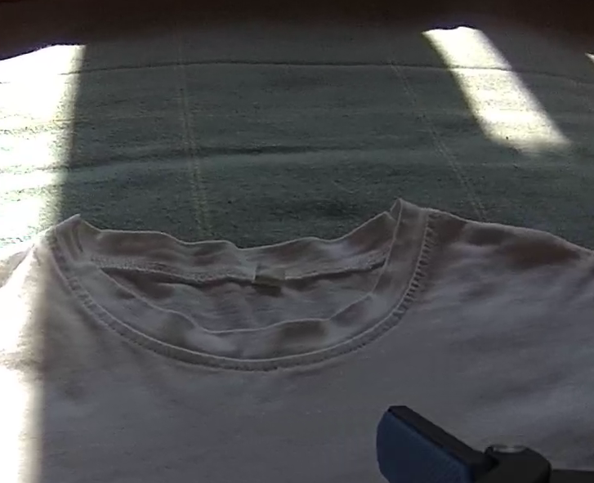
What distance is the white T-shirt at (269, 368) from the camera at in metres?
The depth is 0.26 metres.

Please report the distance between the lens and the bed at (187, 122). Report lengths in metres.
I'd estimate 0.38 metres.

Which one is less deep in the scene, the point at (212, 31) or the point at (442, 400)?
Closer: the point at (442, 400)

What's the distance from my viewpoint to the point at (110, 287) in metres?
Close to 0.28 metres.

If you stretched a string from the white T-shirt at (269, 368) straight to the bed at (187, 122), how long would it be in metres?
Roughly 0.19 metres in a straight line.

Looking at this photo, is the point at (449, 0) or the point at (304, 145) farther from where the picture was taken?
The point at (449, 0).

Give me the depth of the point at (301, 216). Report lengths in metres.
Close to 0.33 metres.

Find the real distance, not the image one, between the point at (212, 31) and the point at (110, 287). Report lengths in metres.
The distance is about 0.26 metres.

